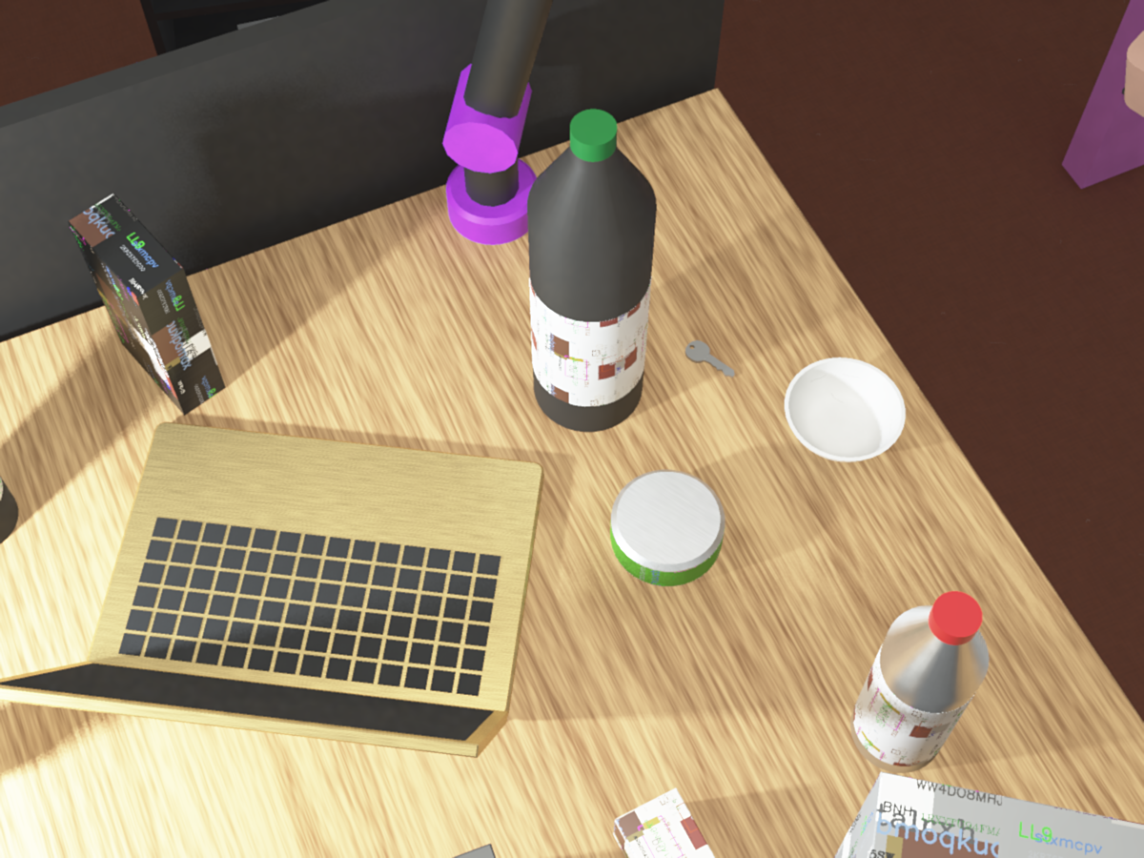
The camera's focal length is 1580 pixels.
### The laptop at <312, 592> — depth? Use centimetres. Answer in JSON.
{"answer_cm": 117}

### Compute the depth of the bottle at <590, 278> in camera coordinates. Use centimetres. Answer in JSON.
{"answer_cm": 107}

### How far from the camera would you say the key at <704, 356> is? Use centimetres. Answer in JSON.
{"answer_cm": 128}

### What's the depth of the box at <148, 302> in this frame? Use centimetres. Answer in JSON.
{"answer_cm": 113}

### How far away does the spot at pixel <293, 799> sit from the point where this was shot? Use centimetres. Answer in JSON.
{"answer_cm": 110}

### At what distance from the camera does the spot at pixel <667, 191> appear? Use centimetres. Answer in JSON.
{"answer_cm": 137}

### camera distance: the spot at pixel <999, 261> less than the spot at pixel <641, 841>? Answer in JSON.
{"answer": false}

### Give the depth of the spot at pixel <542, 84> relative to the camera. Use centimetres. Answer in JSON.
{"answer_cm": 136}

